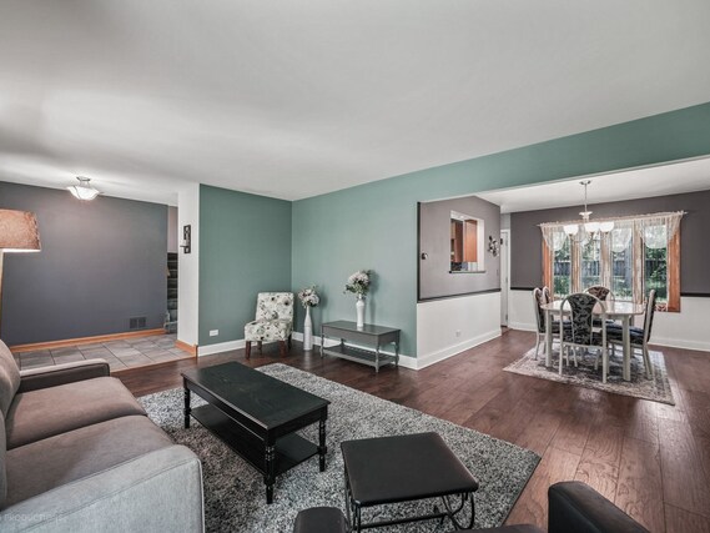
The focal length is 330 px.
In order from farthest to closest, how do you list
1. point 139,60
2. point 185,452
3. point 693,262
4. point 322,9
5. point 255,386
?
point 693,262 → point 255,386 → point 139,60 → point 322,9 → point 185,452

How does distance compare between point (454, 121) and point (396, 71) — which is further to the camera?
point (454, 121)

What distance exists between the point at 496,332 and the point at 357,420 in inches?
168

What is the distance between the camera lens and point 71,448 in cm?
151

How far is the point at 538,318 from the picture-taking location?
14.8 feet

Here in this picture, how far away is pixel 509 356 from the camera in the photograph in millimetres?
4735

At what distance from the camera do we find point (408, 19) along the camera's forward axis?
64.1 inches

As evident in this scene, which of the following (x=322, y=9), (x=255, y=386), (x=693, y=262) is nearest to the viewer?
(x=322, y=9)

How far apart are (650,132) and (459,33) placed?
193cm

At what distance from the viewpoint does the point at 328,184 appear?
16.0ft

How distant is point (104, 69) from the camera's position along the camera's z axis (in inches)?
83.0

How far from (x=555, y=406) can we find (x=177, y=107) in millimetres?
4108

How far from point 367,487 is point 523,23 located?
2.25 metres

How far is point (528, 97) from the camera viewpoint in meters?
2.31

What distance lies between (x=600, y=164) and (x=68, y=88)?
406cm

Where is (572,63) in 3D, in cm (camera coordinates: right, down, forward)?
(129, -120, 190)

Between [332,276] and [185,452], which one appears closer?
[185,452]

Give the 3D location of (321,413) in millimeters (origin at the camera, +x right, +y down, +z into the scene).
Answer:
(-204, 921, 2081)

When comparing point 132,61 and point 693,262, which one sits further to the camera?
point 693,262

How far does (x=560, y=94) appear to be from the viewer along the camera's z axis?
88.3 inches

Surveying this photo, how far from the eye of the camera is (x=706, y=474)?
1970 millimetres

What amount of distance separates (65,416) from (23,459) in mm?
478

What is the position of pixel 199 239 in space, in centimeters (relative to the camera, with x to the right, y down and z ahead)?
(-224, -39, 491)
